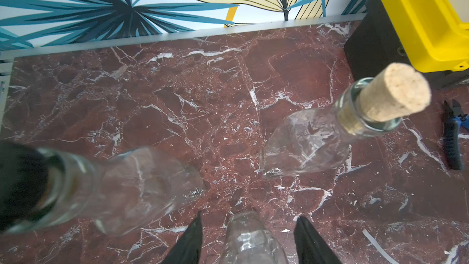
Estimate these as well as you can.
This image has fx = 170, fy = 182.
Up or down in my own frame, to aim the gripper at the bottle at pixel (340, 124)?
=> up
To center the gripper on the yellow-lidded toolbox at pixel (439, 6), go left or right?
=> right
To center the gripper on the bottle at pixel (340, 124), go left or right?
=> right
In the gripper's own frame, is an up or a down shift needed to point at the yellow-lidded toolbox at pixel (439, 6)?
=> up
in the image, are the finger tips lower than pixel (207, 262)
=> no
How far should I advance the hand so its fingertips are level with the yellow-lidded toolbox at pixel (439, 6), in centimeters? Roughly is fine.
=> 22 centimeters
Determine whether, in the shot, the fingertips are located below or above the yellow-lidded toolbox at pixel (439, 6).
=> below
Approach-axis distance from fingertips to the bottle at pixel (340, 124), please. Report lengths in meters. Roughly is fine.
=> 0.03 meters
